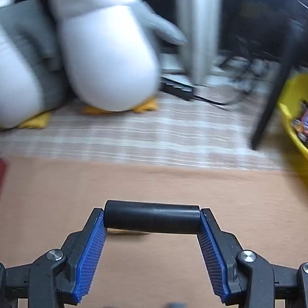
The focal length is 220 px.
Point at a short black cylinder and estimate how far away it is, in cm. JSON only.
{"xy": [152, 218], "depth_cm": 11.3}
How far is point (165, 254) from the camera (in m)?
0.195
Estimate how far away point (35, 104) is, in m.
0.287
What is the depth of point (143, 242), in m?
0.203
